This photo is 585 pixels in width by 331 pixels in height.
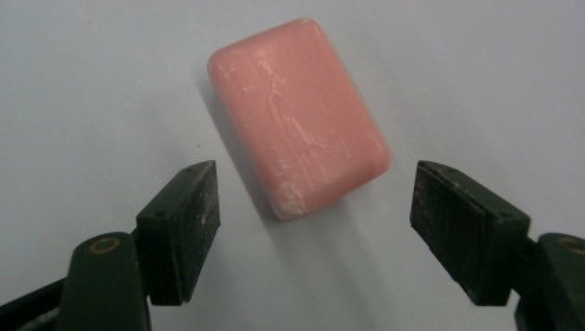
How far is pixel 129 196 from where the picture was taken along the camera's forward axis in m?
0.131

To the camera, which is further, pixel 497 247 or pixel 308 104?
pixel 308 104

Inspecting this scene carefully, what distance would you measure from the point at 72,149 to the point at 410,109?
0.162 metres

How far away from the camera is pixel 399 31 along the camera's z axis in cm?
16.3

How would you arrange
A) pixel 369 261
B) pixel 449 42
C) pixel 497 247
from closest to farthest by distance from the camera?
1. pixel 497 247
2. pixel 369 261
3. pixel 449 42

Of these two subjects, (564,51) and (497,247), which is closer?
(497,247)

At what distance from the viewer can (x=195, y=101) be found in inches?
5.60

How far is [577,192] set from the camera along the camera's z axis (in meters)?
0.159

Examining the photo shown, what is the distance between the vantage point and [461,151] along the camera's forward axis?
0.508 feet

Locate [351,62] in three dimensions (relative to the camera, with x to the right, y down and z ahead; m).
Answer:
(0.031, -0.053, 0.156)

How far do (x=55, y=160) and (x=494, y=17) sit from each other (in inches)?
9.45

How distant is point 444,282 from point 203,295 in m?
0.112

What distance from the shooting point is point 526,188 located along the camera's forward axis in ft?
0.512

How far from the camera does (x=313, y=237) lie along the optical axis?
137 millimetres

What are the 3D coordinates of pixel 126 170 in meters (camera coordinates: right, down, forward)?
(-0.074, 0.002, 0.133)

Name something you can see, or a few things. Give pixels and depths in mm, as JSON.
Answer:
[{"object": "soap", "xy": [297, 116], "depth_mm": 116}]

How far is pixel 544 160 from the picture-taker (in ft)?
0.526

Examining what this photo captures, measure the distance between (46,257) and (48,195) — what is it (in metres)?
0.026
